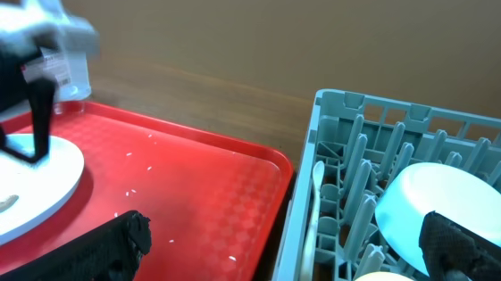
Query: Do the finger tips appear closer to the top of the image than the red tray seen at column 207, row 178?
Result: No
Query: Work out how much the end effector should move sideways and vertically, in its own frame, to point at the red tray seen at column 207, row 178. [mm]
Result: Left by 98 mm; down by 151 mm
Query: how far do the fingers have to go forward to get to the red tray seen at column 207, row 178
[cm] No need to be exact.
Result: 23 cm
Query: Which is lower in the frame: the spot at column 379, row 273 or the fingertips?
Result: The spot at column 379, row 273
